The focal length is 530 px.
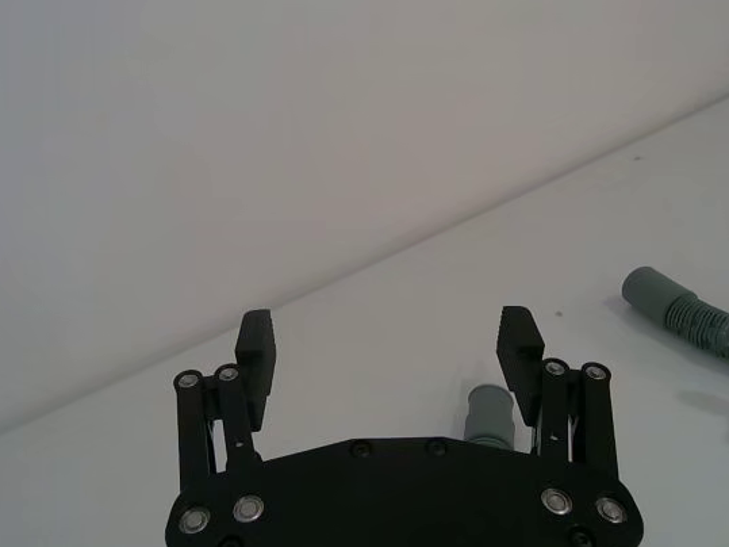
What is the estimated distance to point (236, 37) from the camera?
1.075ft

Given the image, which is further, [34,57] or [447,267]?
[447,267]

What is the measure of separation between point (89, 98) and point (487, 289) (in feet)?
0.967

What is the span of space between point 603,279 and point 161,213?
32.1 centimetres

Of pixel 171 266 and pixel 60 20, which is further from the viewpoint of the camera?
pixel 171 266

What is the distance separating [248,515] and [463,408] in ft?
0.766

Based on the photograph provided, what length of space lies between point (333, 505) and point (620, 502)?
55mm

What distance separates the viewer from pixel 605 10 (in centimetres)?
49.1

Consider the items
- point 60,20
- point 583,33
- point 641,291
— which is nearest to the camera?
point 60,20

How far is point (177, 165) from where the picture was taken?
0.345 metres

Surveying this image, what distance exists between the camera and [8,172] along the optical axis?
0.297m

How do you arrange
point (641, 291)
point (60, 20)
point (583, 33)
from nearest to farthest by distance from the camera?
1. point (60, 20)
2. point (641, 291)
3. point (583, 33)

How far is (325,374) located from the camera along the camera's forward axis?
1.172 ft

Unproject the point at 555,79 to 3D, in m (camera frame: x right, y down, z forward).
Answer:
(0.180, -0.184, 0.496)

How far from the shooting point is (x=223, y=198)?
1.224 feet

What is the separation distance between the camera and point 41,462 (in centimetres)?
33.8

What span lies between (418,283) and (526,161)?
197mm

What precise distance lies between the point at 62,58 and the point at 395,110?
230 mm

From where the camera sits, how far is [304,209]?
41.6 cm

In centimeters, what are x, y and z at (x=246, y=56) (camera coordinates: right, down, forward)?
(-7.5, -13.8, 33.6)

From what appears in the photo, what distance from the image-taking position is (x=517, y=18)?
44.0 cm

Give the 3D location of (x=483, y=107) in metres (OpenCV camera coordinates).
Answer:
(0.105, -0.146, 0.465)

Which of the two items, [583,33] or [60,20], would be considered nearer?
[60,20]
